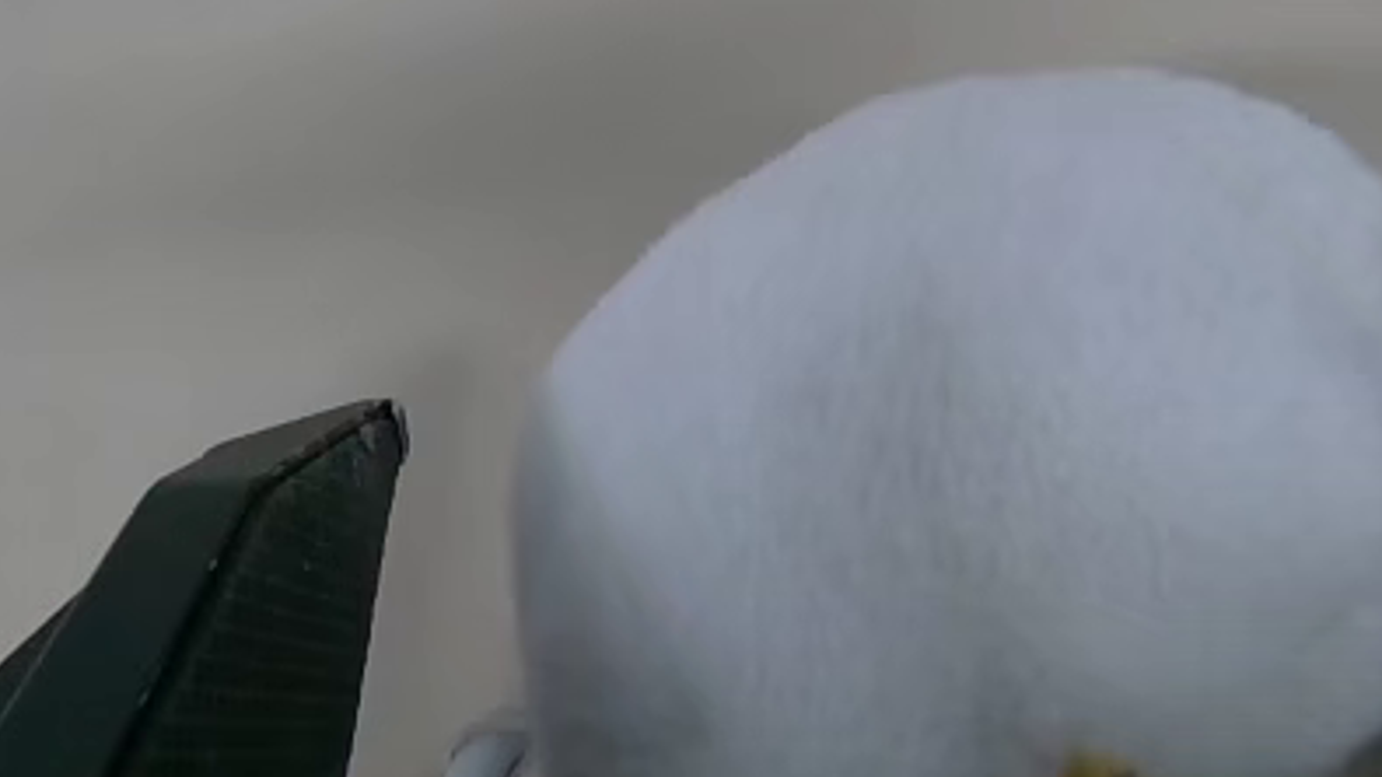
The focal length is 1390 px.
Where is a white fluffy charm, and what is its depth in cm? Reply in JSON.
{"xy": [984, 533], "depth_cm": 7.2}
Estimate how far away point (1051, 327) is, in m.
0.07
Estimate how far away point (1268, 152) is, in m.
0.09
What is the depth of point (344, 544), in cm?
8.9
